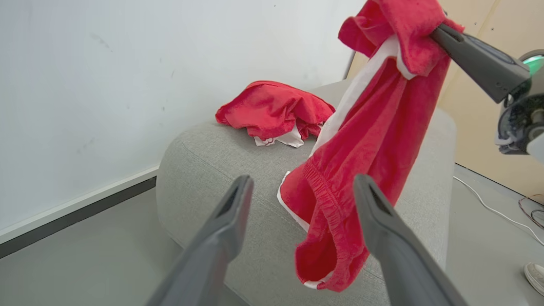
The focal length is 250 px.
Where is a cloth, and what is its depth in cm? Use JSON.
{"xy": [282, 113], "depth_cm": 44.1}
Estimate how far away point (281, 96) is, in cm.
43.8
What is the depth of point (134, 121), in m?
0.64
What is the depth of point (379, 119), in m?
0.22
